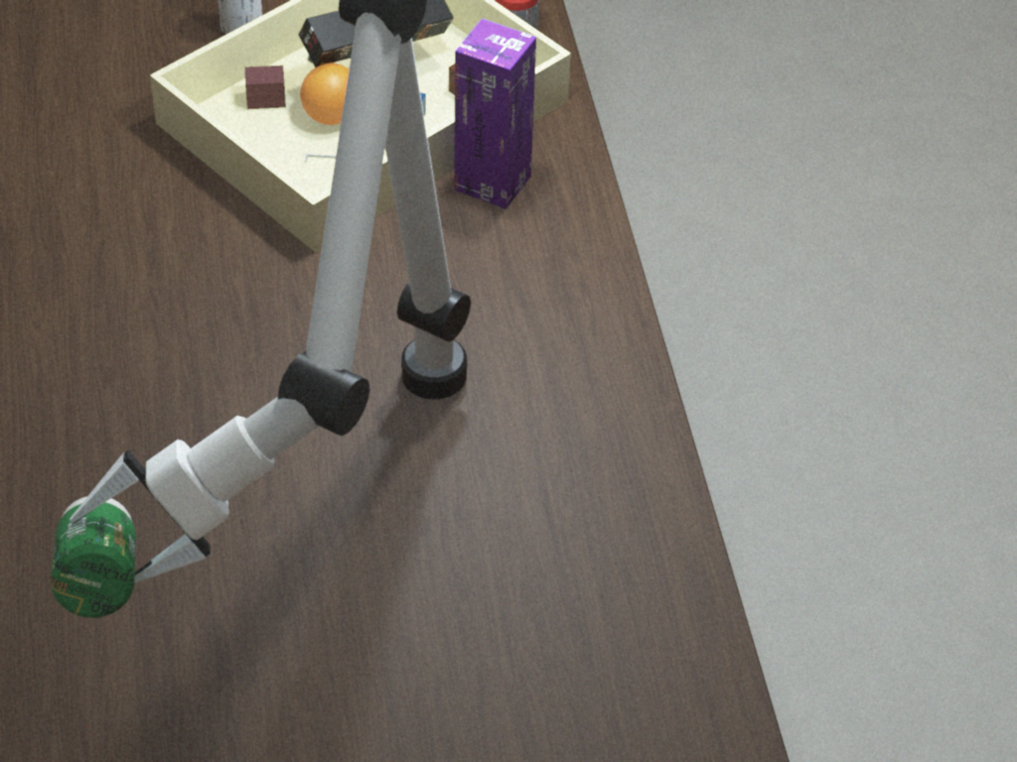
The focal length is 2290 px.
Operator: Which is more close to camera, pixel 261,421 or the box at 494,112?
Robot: pixel 261,421
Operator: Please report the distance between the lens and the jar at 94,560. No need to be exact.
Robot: about 192 centimeters
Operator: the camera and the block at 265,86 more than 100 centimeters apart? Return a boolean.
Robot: true
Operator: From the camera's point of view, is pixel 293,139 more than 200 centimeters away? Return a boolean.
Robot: true
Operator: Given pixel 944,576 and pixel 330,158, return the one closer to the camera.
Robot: pixel 330,158
